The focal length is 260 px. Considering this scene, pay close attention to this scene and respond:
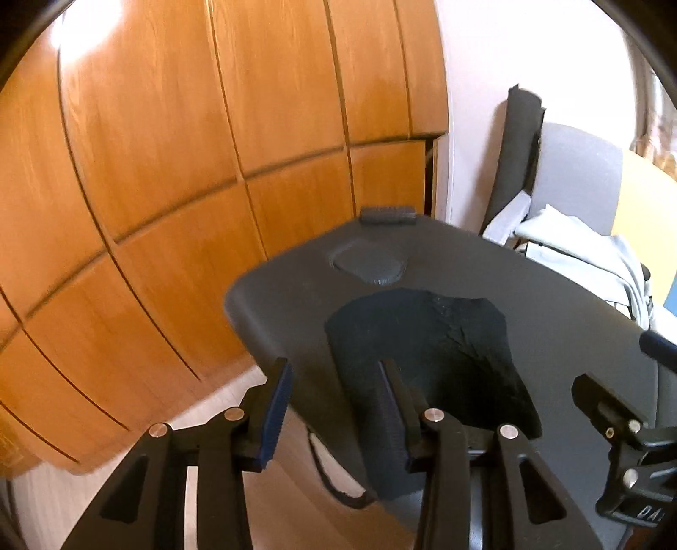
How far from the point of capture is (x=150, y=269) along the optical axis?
530mm

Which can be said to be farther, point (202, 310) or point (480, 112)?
point (480, 112)

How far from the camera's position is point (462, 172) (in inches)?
47.16

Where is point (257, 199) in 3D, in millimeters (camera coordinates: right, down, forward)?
(-203, -255, 654)

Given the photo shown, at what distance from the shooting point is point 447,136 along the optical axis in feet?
3.520

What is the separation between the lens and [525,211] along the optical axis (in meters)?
0.689

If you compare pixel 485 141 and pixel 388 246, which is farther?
pixel 485 141

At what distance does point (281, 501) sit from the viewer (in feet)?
2.102

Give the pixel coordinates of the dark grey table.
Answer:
[571, 322]

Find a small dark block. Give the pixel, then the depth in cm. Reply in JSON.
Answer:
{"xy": [385, 214], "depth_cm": 64.2}

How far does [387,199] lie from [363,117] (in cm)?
34.8

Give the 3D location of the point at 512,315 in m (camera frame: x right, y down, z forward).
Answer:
(0.289, 0.035, 0.348)

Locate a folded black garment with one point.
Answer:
[423, 351]

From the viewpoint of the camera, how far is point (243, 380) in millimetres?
908

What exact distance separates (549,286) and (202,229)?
0.794 metres

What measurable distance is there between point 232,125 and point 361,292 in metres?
0.505

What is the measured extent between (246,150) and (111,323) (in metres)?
0.567

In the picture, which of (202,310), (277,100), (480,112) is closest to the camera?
(277,100)

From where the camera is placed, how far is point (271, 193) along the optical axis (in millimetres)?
671

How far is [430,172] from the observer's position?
1.079m
